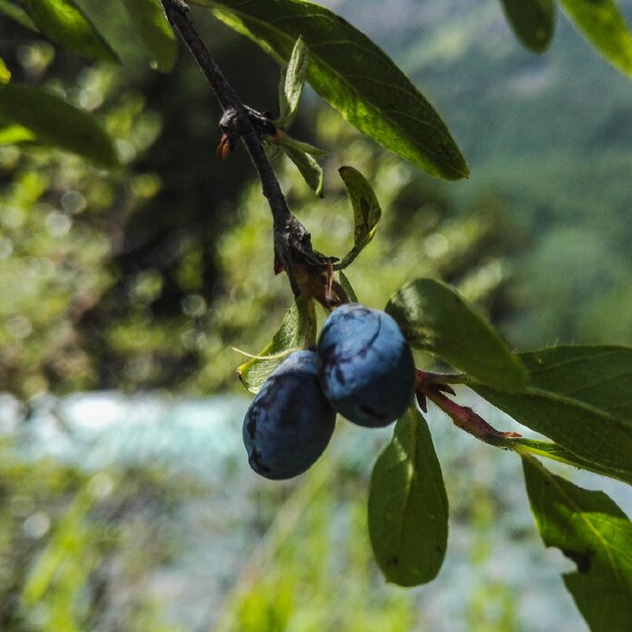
Q: What does the pair of blue berry measure lengthwise? A rough figure will do. Tell me briefly.
A: Maybe 2cm.
Q: How much does the berry stem at pixel (461, 411) measure along its longest side? A rough figure will do. Tell me briefly.
A: Around 1cm long.
Q: distance from camera to the pair of blue berry? A rough figure will do. Tell me briefly.
A: Maybe 12cm.
